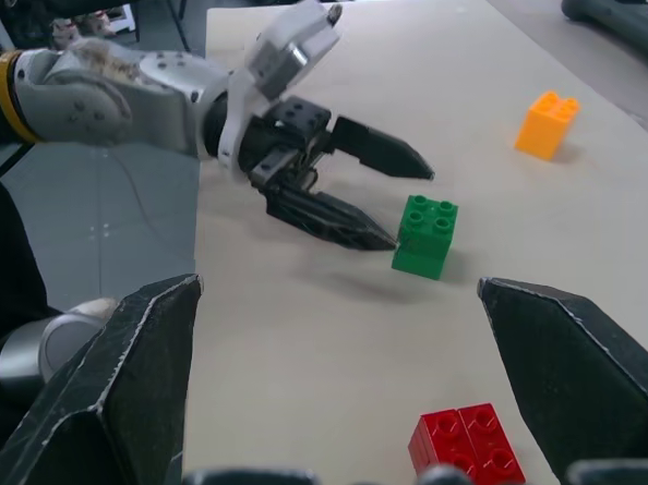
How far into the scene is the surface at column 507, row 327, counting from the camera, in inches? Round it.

4 in.

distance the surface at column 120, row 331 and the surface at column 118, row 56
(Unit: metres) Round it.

0.26 m.

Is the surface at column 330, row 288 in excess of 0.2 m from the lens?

Yep.

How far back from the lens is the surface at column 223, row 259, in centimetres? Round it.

28 cm.

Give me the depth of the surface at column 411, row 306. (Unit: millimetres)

253 mm.

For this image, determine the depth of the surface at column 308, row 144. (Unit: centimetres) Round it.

26 cm.

